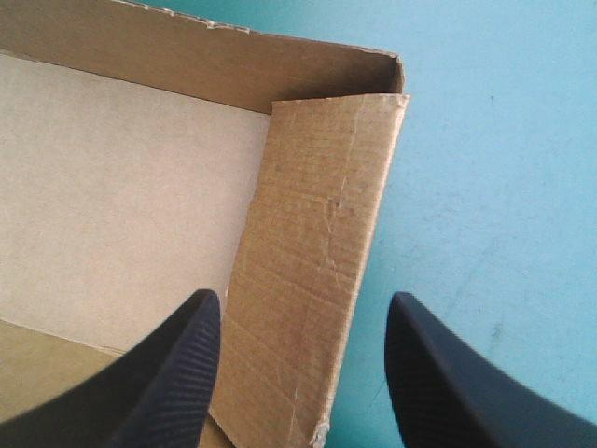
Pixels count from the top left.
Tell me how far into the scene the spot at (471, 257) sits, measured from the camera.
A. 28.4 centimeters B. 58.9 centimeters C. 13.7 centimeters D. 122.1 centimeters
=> A
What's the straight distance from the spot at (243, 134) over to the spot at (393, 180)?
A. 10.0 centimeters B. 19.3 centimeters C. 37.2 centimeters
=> A
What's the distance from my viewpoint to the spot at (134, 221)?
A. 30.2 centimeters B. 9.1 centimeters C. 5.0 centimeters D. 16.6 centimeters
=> A
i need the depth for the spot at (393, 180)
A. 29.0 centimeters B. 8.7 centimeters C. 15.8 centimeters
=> A
